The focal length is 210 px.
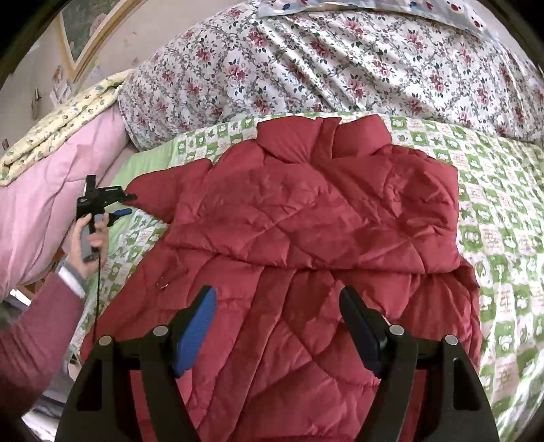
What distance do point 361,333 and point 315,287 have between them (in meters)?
0.132

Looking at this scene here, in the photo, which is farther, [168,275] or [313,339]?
[168,275]

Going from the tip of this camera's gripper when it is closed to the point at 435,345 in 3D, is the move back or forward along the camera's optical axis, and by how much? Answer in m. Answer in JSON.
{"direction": "back", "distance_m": 0.070}

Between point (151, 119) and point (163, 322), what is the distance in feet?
2.159

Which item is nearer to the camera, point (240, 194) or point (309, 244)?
point (309, 244)

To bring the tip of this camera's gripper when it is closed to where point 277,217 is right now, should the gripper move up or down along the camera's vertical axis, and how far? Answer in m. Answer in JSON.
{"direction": "up", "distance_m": 0.056}

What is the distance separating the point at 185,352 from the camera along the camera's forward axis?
2.62 inches

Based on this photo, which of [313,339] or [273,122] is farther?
[273,122]

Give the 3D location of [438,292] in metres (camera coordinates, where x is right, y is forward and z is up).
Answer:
(0.160, 0.153, -0.059)

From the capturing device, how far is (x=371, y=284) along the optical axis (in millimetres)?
184

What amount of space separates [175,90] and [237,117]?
0.220 metres

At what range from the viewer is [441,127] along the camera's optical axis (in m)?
0.317

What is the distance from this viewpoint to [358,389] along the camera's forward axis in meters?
0.127

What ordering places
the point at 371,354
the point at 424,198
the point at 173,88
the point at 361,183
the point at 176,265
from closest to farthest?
the point at 371,354, the point at 424,198, the point at 361,183, the point at 176,265, the point at 173,88

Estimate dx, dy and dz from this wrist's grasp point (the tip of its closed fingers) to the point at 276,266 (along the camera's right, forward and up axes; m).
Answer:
(-0.001, 0.109, -0.002)

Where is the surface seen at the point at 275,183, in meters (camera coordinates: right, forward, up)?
(0.000, 0.280, 0.067)

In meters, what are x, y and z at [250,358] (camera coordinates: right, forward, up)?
(-0.026, 0.181, -0.125)

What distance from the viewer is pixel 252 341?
0.193 meters

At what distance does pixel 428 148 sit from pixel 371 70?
204 mm

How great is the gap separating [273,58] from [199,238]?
0.417 meters

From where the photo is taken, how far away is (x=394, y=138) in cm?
35.2

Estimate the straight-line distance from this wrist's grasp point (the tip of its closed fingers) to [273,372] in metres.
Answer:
0.100

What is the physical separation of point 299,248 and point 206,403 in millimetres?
208

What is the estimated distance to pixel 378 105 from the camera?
0.375 m

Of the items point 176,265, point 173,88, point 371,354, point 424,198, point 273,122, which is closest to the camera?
point 371,354

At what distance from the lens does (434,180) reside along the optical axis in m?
0.195

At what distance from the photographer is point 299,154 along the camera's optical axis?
0.361 meters
